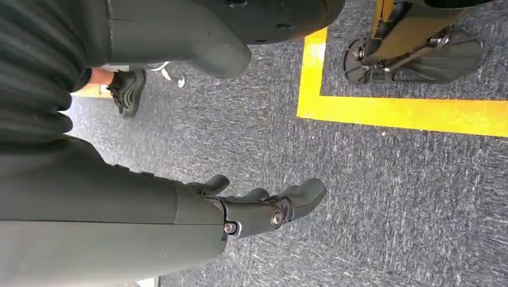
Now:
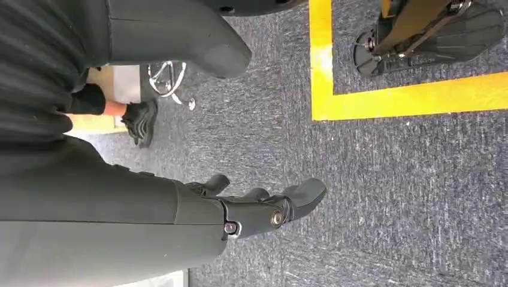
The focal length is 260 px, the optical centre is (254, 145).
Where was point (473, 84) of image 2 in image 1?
[446, 106]
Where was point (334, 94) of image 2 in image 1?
[321, 94]
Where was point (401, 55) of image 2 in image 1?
[386, 70]
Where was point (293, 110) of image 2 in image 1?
[280, 104]
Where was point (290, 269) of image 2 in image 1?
[258, 253]
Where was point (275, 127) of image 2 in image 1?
[261, 118]
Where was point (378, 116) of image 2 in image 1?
[358, 123]
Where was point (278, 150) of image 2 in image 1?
[260, 141]
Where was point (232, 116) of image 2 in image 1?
[220, 100]
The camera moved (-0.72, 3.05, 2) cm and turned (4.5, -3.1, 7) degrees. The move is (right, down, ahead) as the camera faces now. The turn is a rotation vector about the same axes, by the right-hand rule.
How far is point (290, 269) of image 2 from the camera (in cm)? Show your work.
Match in image 1: (258, 253)
Lens distortion: small
Corrected for the turn = (258, 253) rotated by (-4.5, 3.1, -7) degrees = (287, 276)
Shift in y = 276 - 269 = 7 px, too small to triangulate
Depth by eye ~ 84.7 cm
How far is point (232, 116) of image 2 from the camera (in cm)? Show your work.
Match in image 1: (220, 100)
Lens distortion: small
Corrected for the turn = (220, 100) rotated by (-4.5, 3.1, -7) degrees = (231, 124)
Shift in y = 124 - 116 = 8 px, too small to triangulate
Depth by eye ~ 97.7 cm
